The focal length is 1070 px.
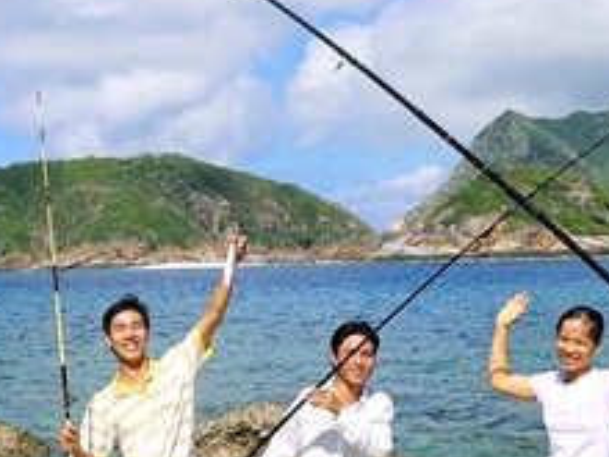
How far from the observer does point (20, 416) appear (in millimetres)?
23328

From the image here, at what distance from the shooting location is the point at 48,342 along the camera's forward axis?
44.1 meters

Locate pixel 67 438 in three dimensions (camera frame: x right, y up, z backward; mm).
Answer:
(-1542, -1373, -6821)

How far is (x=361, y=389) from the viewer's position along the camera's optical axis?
7605 mm

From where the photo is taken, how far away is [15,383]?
29677 millimetres

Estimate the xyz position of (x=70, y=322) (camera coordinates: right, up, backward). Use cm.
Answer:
(-1316, -533, -5929)

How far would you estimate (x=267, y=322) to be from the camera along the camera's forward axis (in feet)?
175

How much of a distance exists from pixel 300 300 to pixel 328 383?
70030mm

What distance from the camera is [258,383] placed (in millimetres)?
27889

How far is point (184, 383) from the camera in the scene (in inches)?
280

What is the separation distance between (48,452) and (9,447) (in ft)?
2.83

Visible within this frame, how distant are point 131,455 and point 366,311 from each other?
5951cm

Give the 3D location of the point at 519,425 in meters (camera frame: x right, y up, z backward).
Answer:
(4.08, -3.77, -20.38)

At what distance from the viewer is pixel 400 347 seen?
36708 mm

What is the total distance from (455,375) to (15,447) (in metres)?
13.7

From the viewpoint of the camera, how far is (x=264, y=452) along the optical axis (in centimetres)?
763
